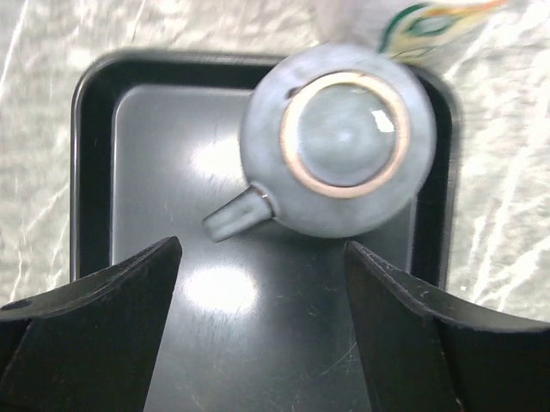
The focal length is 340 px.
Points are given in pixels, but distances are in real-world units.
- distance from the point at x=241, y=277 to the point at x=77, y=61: 18.7 cm
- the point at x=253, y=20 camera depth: 22.4 cm
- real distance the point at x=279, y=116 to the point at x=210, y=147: 9.0 cm
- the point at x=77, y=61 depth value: 22.8 cm
